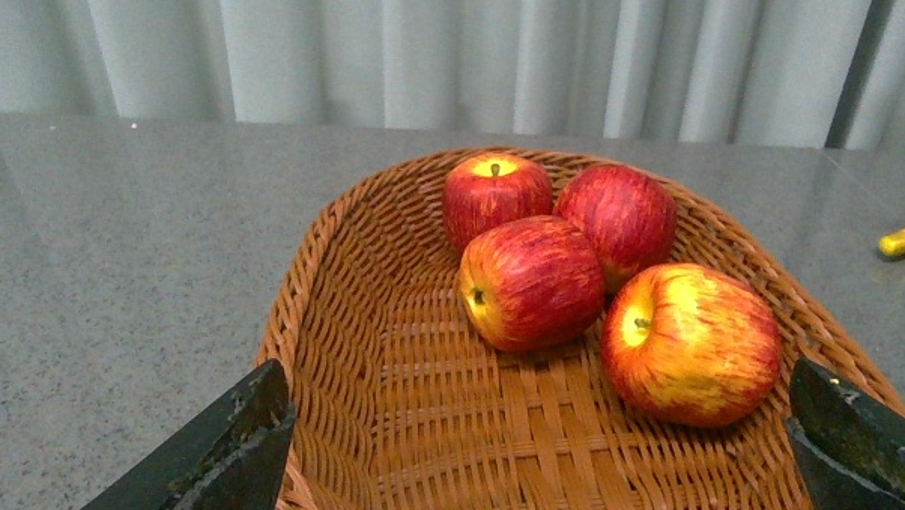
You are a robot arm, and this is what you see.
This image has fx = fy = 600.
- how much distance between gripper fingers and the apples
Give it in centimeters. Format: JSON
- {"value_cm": 17.5}
